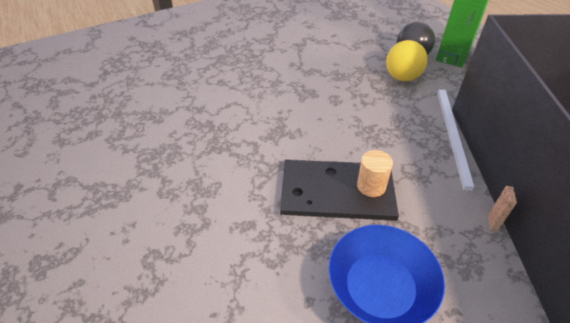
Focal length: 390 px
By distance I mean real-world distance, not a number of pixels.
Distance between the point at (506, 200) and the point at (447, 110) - 21.6 cm
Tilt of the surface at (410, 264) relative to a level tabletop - 50 deg
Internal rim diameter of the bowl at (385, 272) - 11.3 cm
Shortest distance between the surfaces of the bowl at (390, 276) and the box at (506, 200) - 10.2 cm
